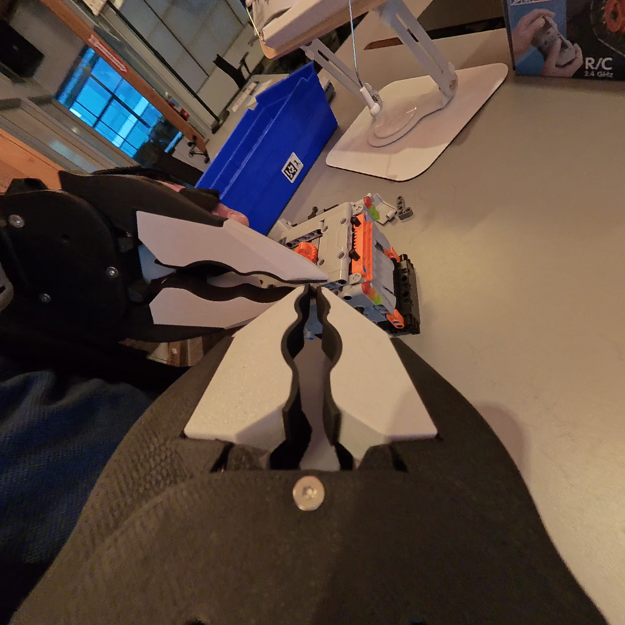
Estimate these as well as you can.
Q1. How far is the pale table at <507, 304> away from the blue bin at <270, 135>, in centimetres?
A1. It comes to 41.2 centimetres.

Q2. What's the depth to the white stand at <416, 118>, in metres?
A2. It's 0.350 metres away.

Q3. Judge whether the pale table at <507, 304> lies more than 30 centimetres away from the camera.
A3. No.

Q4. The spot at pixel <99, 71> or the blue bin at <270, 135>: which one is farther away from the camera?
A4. Looks like the spot at pixel <99, 71>.

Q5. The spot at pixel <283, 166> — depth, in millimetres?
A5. Depth: 453 millimetres.

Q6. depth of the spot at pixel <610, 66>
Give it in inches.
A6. Its depth is about 8.4 inches.

